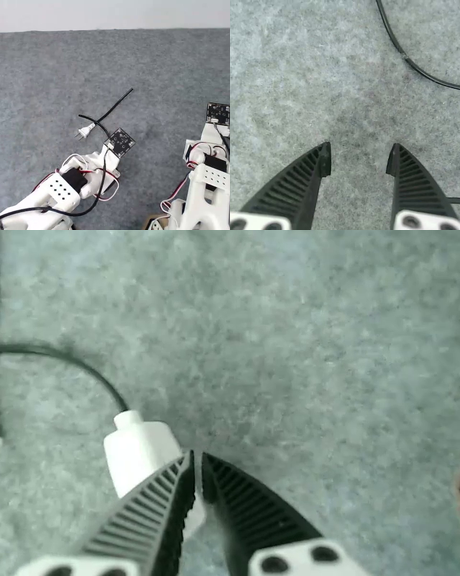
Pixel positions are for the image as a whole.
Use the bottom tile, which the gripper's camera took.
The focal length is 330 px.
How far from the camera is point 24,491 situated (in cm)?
14.4

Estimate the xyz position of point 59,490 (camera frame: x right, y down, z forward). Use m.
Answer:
(-0.072, 0.040, 0.144)

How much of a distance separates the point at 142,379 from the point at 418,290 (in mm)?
135

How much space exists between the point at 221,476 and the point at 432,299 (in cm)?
13.1

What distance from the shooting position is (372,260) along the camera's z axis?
0.155 meters

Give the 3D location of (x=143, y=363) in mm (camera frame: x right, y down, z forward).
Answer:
(-36, -16, 147)

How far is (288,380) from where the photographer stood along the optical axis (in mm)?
146

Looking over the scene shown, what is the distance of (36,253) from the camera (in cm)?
15.1

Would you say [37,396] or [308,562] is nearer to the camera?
[308,562]

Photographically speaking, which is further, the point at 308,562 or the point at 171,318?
the point at 171,318

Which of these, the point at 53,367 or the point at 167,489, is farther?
the point at 53,367

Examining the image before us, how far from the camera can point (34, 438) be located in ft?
0.479

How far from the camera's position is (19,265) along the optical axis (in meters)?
0.151

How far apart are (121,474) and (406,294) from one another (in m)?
0.151

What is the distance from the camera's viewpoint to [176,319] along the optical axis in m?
0.148

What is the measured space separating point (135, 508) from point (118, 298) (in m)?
0.098

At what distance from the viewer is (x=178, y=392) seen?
0.481 ft
